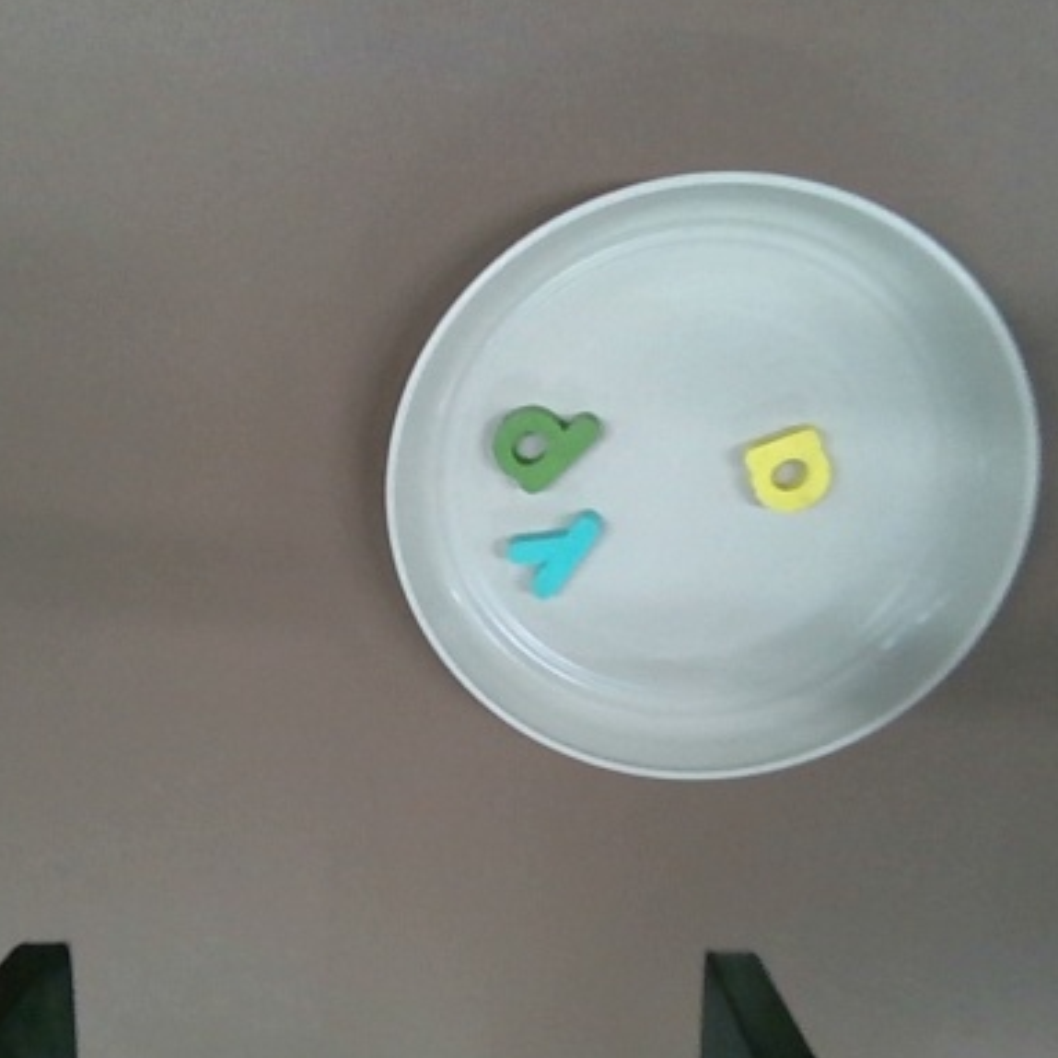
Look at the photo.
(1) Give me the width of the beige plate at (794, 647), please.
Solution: 7.8 inches
